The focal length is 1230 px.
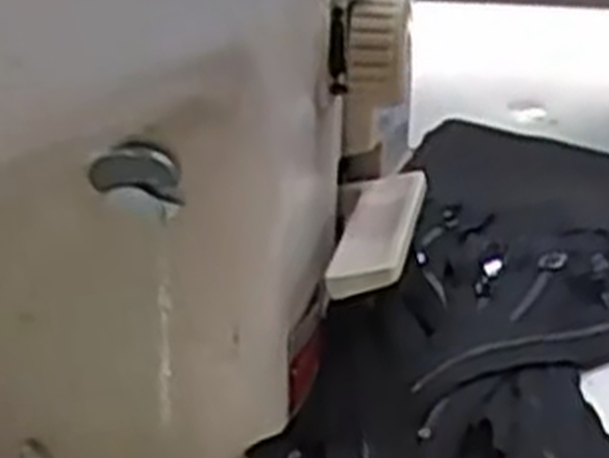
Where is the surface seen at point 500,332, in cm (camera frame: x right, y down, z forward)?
(7.6, 4.0, 47.1)

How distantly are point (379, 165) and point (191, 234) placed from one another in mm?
165

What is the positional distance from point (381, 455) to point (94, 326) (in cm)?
10.2

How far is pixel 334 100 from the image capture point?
0.440m

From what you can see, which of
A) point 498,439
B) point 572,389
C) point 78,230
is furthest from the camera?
point 572,389

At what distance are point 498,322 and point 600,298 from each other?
0.227 feet

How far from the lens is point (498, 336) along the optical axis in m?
0.466

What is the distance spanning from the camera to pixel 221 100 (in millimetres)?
336

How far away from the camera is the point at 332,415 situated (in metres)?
0.410

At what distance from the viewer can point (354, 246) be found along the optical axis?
1.355ft

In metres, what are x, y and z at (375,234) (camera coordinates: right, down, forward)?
(0.025, 0.002, 0.427)

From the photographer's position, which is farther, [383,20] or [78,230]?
[383,20]

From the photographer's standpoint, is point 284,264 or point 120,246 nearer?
point 120,246

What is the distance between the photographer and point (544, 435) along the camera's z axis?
0.408 m

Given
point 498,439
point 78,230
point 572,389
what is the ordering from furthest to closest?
point 572,389, point 498,439, point 78,230

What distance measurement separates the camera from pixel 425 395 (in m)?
0.421

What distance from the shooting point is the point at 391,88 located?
43.1 cm

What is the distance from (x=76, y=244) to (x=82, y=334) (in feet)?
0.118

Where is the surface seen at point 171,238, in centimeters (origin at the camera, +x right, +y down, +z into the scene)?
(-3.8, 0.3, 35.4)

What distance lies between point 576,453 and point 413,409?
5.7cm

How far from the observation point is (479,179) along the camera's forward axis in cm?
63.7

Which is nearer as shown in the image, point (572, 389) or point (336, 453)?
point (336, 453)

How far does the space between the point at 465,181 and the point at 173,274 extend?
11.88 inches
